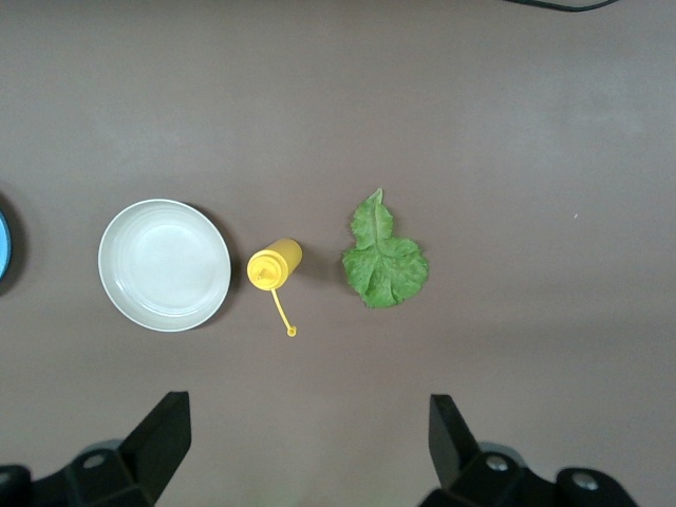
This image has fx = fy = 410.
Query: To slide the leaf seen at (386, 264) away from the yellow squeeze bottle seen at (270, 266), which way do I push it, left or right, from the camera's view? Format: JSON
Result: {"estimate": "right"}
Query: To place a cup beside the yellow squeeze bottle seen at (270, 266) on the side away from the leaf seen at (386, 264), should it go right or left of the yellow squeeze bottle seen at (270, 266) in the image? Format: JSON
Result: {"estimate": "left"}
